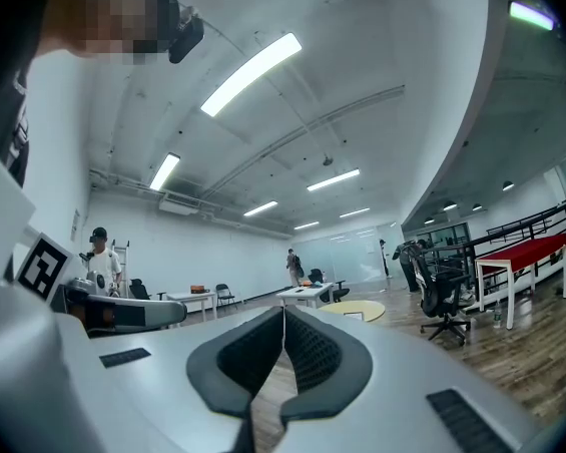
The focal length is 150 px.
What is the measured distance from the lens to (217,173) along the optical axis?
3506mm

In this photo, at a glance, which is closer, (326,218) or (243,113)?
(243,113)

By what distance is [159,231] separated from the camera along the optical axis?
3.550m

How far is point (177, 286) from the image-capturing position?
3.542 m

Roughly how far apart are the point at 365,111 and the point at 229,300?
20.766 feet

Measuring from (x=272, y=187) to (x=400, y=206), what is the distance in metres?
4.857

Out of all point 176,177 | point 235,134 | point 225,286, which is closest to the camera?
point 235,134

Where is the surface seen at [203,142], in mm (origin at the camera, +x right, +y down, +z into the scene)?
(-1512, -1608, 2510)

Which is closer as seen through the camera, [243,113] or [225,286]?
[243,113]

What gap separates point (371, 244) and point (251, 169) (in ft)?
18.035

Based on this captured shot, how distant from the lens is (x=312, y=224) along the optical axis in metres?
7.066

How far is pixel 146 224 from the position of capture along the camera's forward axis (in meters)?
3.276

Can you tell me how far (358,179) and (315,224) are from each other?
2.961 m

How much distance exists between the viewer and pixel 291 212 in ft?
24.772

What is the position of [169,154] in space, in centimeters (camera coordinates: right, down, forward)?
(-173.5, -110.9, 189.2)

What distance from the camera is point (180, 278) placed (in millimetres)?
3686

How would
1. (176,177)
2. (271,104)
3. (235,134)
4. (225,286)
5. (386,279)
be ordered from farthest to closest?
(386,279) > (225,286) > (176,177) > (235,134) > (271,104)

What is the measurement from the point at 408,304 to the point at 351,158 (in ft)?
12.518

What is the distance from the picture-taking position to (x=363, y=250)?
602.4 centimetres

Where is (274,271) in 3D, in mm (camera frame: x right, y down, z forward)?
(-380, 2094, 6908)

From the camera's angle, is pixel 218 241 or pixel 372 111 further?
pixel 218 241

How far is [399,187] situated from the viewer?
4265 millimetres

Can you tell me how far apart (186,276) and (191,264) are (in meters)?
0.389
